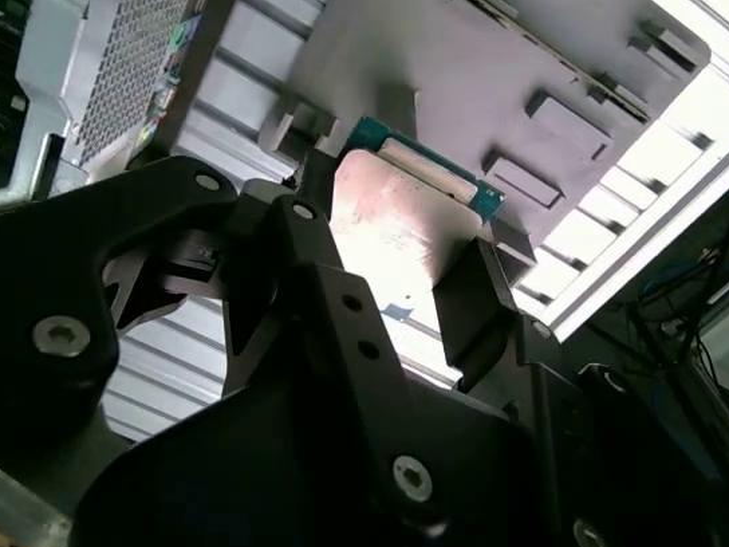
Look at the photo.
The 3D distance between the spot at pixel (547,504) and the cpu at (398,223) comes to 9.4 cm.
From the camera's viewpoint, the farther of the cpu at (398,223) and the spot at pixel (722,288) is the spot at pixel (722,288).
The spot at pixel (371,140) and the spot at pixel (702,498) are 10.2 cm apart.
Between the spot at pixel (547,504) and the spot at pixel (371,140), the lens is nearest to the spot at pixel (547,504).
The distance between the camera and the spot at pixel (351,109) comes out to 34.9 cm.
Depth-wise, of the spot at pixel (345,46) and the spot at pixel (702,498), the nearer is the spot at pixel (702,498).
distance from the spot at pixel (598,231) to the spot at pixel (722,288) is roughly 94.7 cm
